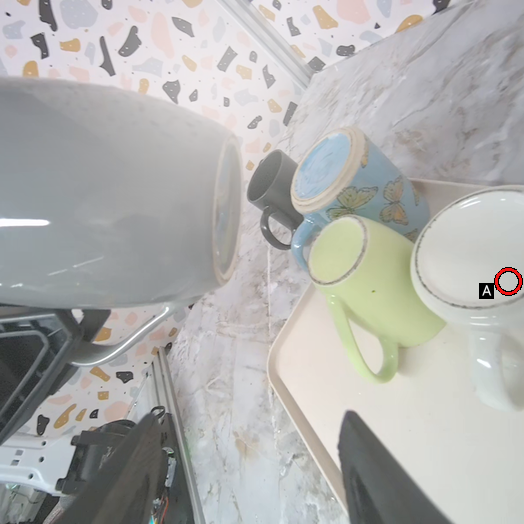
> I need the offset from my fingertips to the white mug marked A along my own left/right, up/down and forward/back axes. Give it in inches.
right: 5.1 inches, up: 0.5 inches, forward: 2.6 inches
